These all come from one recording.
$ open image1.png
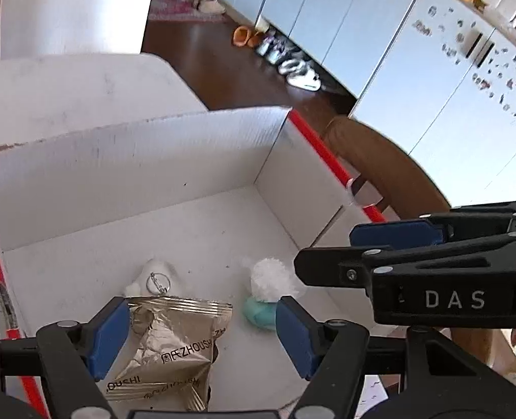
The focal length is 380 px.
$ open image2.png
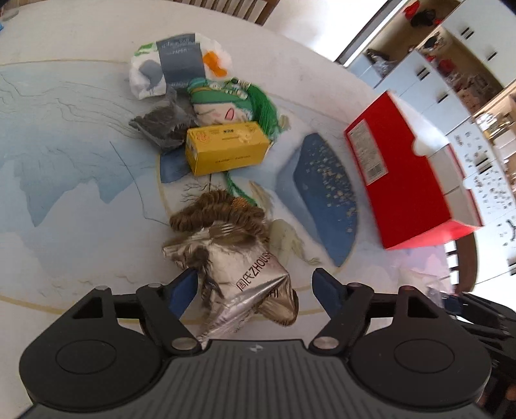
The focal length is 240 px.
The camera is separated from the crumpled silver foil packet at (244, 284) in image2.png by thirteen centimetres.
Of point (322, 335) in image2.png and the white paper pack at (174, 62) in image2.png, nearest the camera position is point (322, 335) in image2.png.
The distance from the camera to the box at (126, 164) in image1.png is twenty-nine centimetres.
